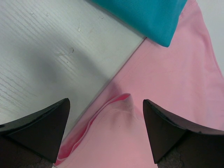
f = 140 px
Q1. Forward gap along the approach axis between gripper tips and the hem @ 121,105 (millimetres)?
A1. 25

Q2. hand lined up w/ the hem @ 121,105 to within 34 mm? (Y/N)
A2. N

